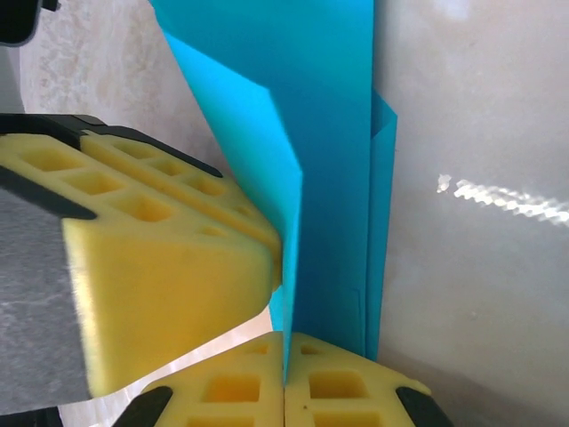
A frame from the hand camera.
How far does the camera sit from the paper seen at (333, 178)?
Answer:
About 82 millimetres.
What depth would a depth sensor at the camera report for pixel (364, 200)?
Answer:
About 78 millimetres.
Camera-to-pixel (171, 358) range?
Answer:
About 66 millimetres.
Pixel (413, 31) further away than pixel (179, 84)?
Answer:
Nope.
